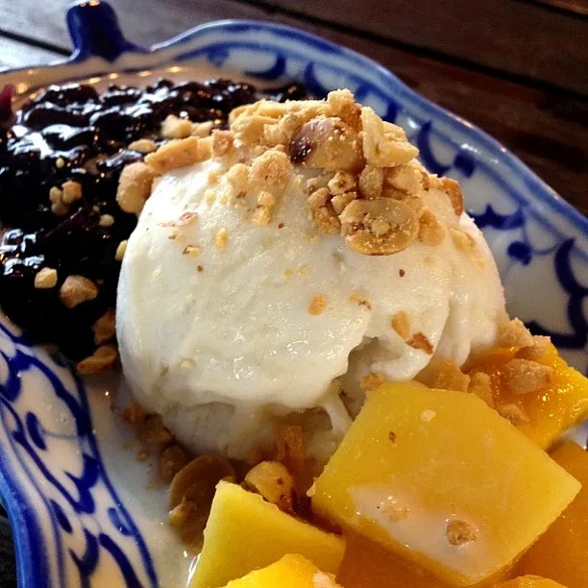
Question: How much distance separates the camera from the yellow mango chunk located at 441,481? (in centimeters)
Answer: 15.2 cm

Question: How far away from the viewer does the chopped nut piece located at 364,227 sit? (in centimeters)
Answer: 16.0 cm

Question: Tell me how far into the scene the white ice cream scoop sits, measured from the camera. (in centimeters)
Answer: 16.3 cm

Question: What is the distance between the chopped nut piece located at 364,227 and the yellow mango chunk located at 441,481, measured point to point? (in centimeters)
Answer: 3.9 cm

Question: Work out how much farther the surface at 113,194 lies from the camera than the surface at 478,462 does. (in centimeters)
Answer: 3.8 cm

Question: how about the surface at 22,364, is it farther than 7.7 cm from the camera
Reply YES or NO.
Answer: YES

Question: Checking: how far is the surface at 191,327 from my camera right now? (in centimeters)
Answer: 16.6 cm

